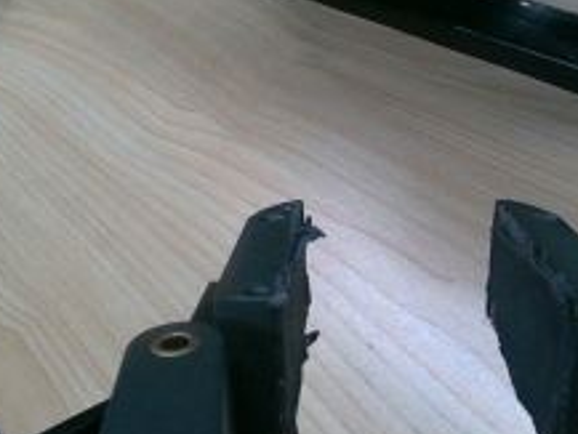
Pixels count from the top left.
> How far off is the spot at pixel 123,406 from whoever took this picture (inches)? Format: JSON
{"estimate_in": 2.5}
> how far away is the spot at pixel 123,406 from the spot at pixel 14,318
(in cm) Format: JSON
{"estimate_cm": 21.0}
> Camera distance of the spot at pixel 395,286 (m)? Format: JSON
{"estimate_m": 0.195}
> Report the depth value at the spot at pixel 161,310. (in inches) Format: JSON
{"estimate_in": 8.8}
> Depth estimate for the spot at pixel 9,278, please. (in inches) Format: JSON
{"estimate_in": 10.4}
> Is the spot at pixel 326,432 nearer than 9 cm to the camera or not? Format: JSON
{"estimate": false}
